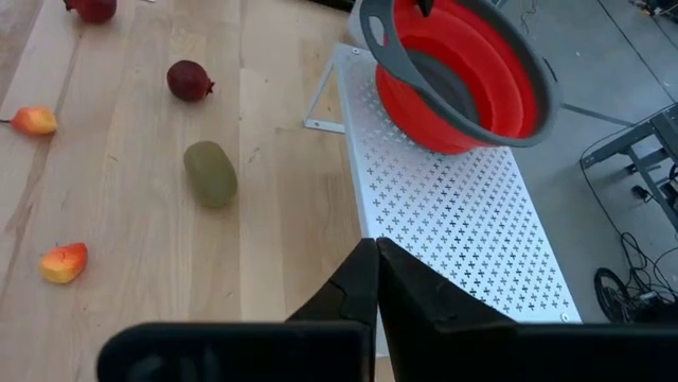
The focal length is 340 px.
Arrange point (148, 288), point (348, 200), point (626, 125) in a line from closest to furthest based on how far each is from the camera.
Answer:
point (148, 288)
point (348, 200)
point (626, 125)

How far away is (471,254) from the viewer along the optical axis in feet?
1.02

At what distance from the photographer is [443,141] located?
324 millimetres

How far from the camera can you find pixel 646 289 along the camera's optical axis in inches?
77.13

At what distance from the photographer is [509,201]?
36.9cm

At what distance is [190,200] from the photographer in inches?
14.72

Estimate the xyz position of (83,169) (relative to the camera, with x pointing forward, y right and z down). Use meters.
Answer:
(0.345, -0.262, -0.024)

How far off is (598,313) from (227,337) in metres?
2.23

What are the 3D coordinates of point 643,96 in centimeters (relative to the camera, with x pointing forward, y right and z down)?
(336.0, 302.0, -95.8)

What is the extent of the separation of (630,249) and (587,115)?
120.1 centimetres

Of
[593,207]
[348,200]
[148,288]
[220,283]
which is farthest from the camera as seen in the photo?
[593,207]

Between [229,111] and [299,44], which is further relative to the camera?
[299,44]

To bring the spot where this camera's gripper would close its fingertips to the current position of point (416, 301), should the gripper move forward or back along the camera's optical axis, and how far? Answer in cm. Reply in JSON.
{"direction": "back", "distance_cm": 4.4}

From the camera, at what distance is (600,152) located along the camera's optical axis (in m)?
2.27

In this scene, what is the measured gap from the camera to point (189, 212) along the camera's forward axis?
14.45 inches

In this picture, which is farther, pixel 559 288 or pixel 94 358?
pixel 559 288

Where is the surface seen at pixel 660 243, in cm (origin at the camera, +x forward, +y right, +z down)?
(225.5, 213.9, 34.0)

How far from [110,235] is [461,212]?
341mm

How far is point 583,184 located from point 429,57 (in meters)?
2.38

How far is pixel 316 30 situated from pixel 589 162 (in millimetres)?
2465

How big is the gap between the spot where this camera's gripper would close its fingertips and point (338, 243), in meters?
0.32

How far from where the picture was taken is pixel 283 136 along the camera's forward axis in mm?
465

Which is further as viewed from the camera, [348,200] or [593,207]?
[593,207]

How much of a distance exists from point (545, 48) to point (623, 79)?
3.526 ft

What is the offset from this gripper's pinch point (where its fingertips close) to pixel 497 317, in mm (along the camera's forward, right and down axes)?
(-50, 17, 3)

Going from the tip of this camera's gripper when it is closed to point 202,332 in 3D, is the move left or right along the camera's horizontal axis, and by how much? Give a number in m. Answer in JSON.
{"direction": "left", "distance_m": 0.024}

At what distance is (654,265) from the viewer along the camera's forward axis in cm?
211.1
